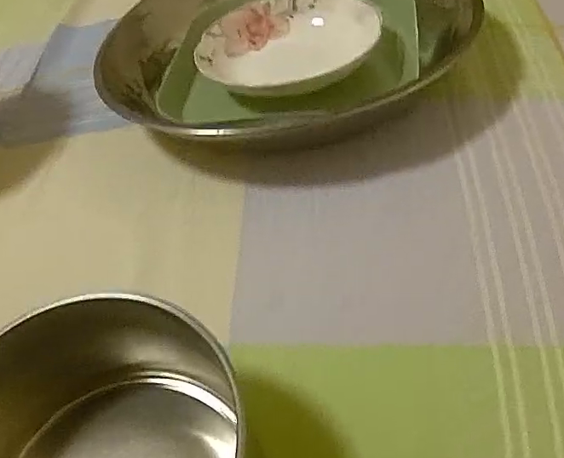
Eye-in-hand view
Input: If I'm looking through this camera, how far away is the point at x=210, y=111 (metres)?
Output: I'd say 0.343 m.
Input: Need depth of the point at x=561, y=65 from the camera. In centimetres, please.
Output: The depth is 32.5 cm.
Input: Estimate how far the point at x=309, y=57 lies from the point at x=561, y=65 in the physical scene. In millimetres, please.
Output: That's roughly 141 mm.
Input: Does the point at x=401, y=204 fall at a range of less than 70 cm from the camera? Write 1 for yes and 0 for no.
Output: 1
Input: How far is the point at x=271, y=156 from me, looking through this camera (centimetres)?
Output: Around 31.1 cm.
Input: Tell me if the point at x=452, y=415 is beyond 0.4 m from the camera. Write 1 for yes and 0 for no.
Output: 0
